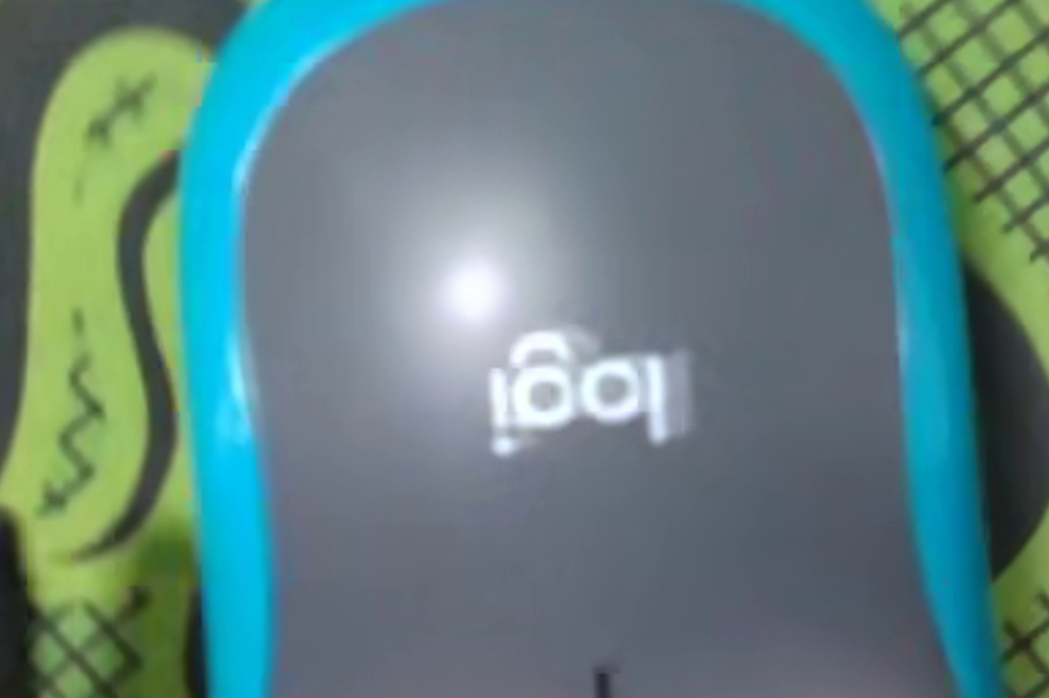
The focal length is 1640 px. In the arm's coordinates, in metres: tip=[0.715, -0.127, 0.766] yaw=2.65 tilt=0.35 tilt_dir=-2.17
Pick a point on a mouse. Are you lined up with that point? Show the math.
Mouse: at (592, 388)
Where the gripper would land: (609, 626)
Error right in the image ≈ -0.001 m
Error up in the image ≈ 0.020 m
Image right, in the arm's axes = (cos(yaw), sin(yaw)) = (cos(2.65), sin(2.65)) = (-0.882, 0.472)
Image up, in the arm's axes = (-sin(yaw), cos(yaw)) = (-0.472, -0.882)
Move = error right · image right + error up · image up = -0.001 · (-0.882, 0.472) + 0.020 · (-0.472, -0.882) = (-0.009, -0.018) m
Goal = tip + move = (0.715, -0.127) + (-0.009, -0.018) = (0.706, -0.145) m
Length of the move = √((-0.009)² + (-0.018)²) = 0.02012 m
Lined up (within 0.02 m)? 0.02012 ≥ 0.02, so no
